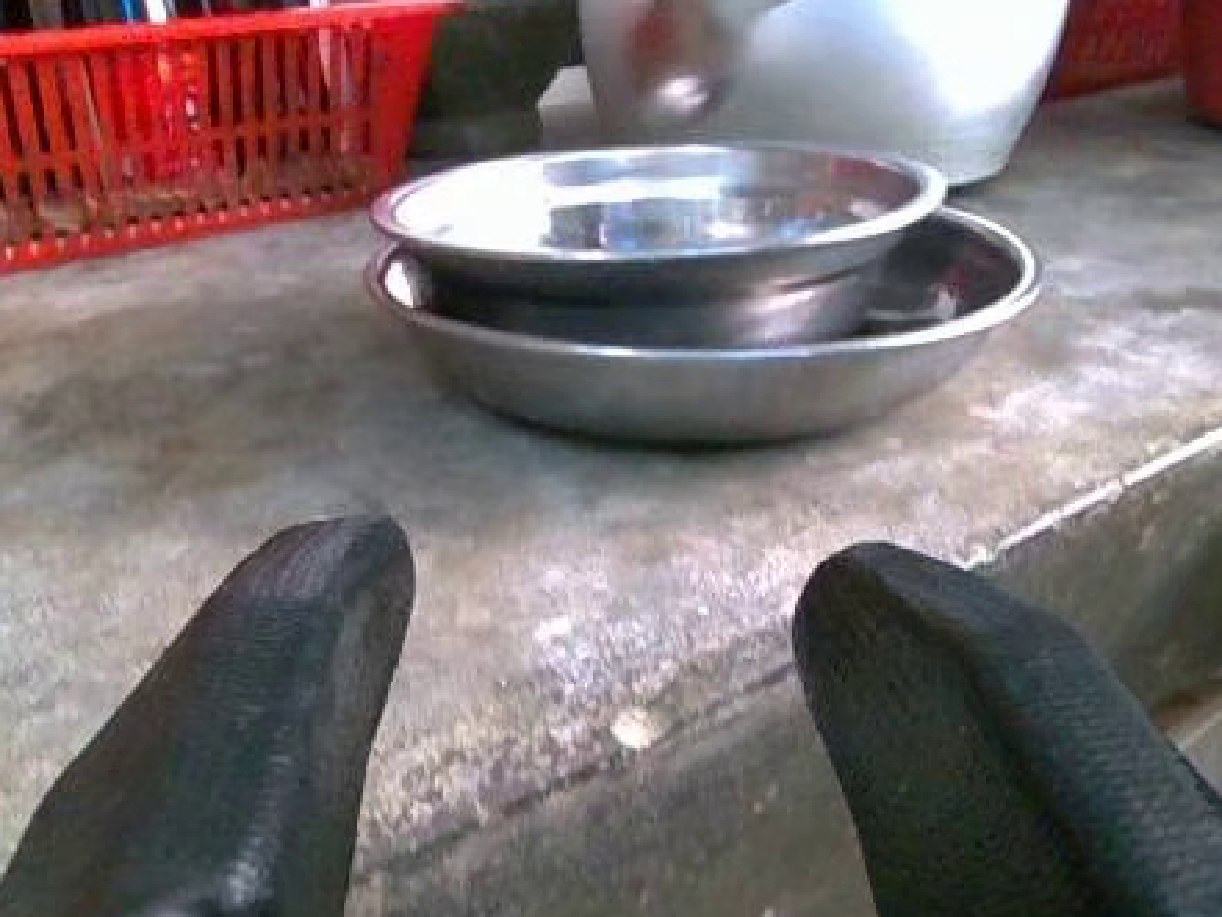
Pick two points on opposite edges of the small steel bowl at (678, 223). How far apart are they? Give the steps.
Real size ≈ 12.0 cm
Edges: (384, 230), (918, 219)
Apparent size = √((918 - 384)² + (230 - 219)²) = 534 px
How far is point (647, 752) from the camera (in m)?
0.163
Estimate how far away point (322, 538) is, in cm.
9.6
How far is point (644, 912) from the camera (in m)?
0.176
